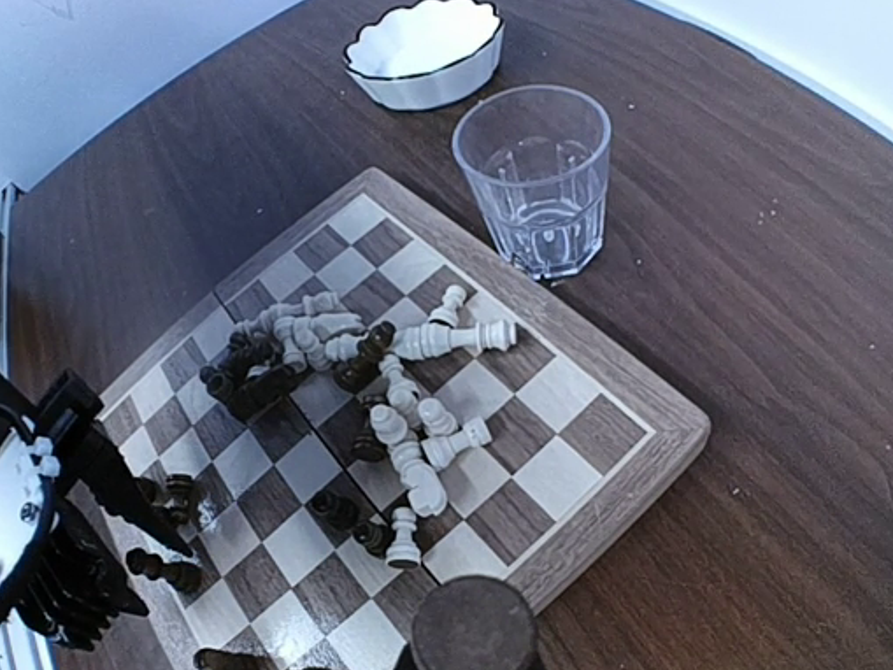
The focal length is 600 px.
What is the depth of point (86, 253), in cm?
49.8
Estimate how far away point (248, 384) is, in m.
0.314
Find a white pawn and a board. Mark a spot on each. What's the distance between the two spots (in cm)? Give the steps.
White pawn: pixel (404, 555), depth ≈ 25.0 cm
Board: pixel (592, 435), depth ≈ 27.4 cm
Gap in the image plane ≈ 9.9 cm
Depth gap = 27.4 − 25.0 = 2.4 cm
Distance = √(gap in the image plane² + depth gap²) = √(9.9² + 2.4²) = 10.2 cm
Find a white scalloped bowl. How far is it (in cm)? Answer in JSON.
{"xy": [427, 55], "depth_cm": 50.1}
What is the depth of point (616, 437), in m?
0.271
